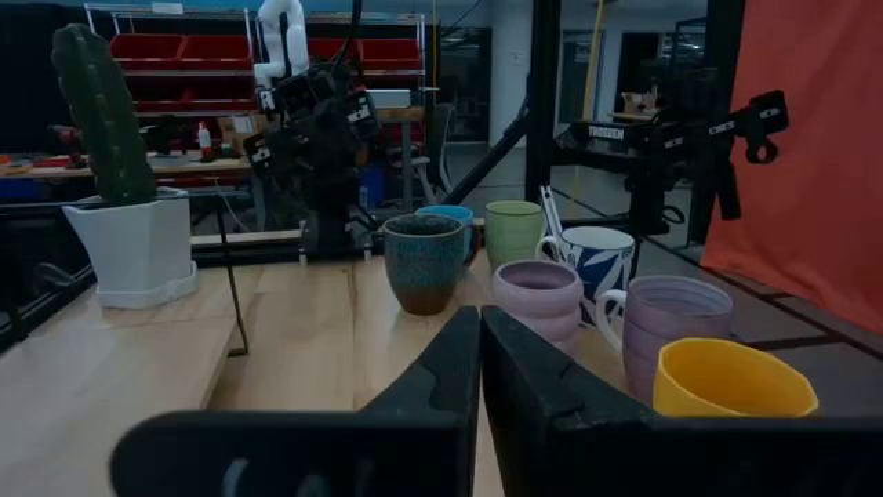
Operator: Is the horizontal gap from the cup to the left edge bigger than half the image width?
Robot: yes
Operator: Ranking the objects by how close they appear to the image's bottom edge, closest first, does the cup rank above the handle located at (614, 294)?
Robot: yes
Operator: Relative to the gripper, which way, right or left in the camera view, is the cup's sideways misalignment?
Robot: right
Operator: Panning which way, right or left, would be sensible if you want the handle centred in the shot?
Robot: right
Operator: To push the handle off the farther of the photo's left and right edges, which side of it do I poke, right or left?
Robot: right
